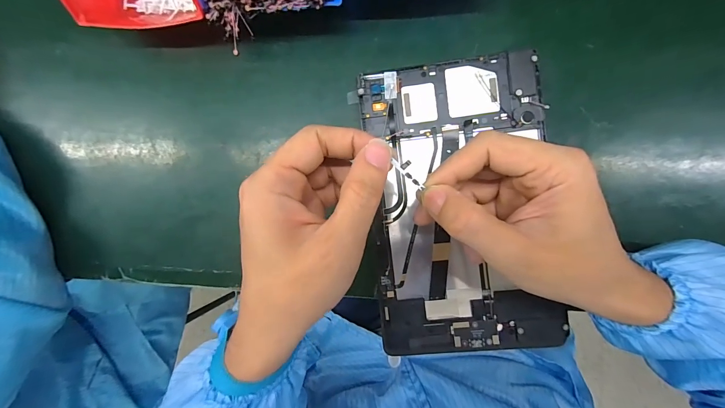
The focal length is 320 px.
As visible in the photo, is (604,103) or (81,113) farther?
(81,113)

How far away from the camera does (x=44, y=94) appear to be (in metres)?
0.332

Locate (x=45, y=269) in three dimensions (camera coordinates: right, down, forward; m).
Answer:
(-0.308, 0.064, 0.316)

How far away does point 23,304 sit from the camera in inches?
11.45

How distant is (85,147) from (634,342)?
1.639ft

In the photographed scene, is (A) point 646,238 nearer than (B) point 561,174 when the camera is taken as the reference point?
No

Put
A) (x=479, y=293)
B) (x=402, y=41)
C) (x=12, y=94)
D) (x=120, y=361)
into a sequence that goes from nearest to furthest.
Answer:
1. (x=479, y=293)
2. (x=402, y=41)
3. (x=12, y=94)
4. (x=120, y=361)

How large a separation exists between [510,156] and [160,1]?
347 millimetres

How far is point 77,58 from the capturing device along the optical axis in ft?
1.073

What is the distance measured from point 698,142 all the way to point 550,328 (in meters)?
0.208

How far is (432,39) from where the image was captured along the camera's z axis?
30.4 centimetres

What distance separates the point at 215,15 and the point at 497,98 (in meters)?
0.242

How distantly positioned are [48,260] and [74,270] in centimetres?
2.7

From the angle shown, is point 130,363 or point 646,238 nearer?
point 646,238

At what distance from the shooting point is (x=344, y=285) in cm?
17.3

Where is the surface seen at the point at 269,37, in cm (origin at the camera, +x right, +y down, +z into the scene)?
(-9.1, -16.2, 31.7)

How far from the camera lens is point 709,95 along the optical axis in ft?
0.913

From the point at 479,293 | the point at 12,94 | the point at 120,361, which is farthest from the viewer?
the point at 120,361

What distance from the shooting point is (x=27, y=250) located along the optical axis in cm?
30.0

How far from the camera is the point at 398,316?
0.281m

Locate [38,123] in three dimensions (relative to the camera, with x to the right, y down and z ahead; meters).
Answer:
(-0.339, -0.084, 0.340)

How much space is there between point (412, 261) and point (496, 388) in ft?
0.591

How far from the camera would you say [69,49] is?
0.327 metres
